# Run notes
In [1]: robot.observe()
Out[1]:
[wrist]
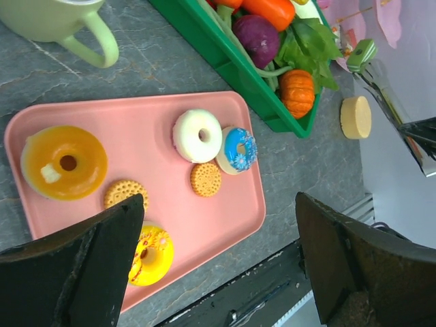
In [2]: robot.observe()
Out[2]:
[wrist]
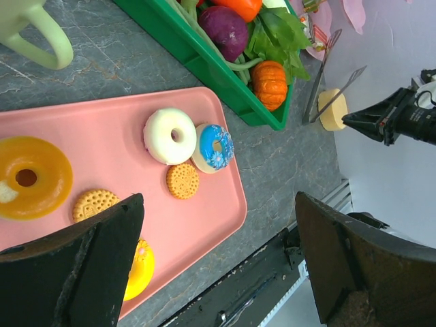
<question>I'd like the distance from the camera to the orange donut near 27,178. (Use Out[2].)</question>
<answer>Roughly 21.3 centimetres</answer>
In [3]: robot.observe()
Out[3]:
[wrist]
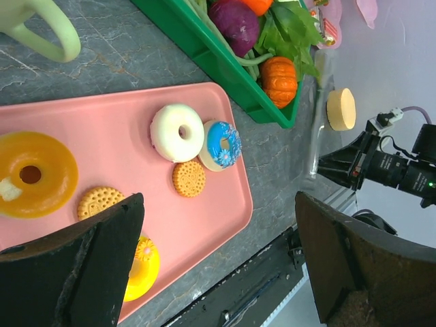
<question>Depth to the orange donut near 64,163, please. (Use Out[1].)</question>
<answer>Roughly 23.5 centimetres</answer>
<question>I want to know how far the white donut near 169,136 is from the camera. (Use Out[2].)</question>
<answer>Roughly 30.9 centimetres</answer>
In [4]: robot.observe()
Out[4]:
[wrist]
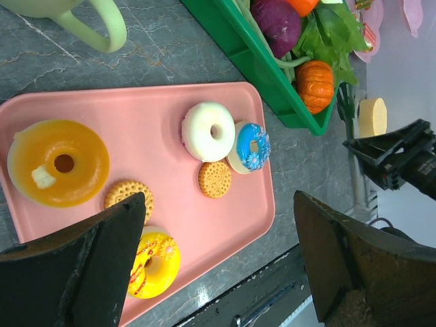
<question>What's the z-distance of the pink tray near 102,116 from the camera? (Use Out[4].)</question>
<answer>Roughly 24.5 centimetres</answer>
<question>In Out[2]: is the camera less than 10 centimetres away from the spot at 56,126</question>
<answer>No</answer>
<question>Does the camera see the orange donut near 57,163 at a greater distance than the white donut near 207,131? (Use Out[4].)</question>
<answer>No</answer>
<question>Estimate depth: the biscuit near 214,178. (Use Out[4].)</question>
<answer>Roughly 32.6 centimetres</answer>
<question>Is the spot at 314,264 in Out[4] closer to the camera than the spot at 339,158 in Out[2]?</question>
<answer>Yes</answer>
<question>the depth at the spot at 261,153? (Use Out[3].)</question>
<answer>Roughly 47.0 centimetres</answer>
